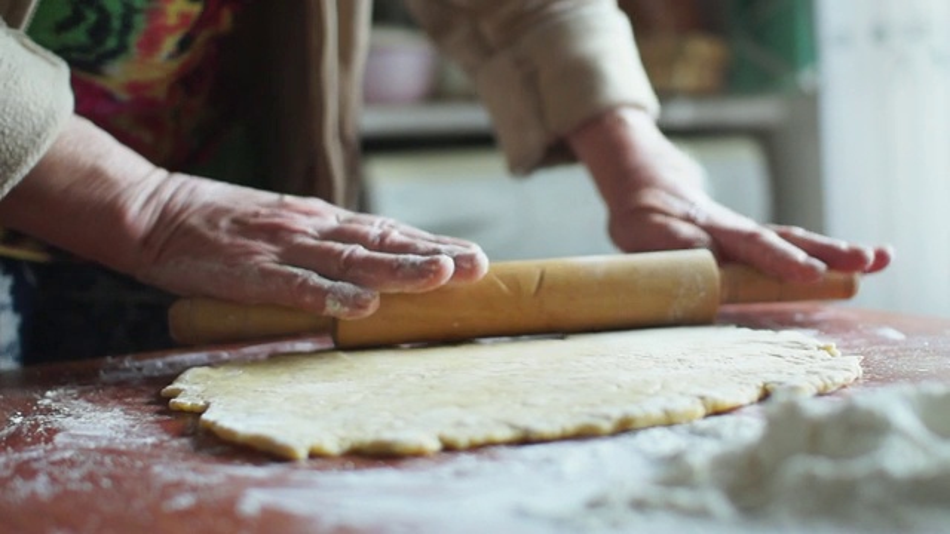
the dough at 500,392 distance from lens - 0.866 metres
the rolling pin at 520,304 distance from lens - 1.018 metres
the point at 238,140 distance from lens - 1.267 metres
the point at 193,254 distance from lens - 1.029 metres
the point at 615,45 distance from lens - 1.253 metres
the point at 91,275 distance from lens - 1.191 metres
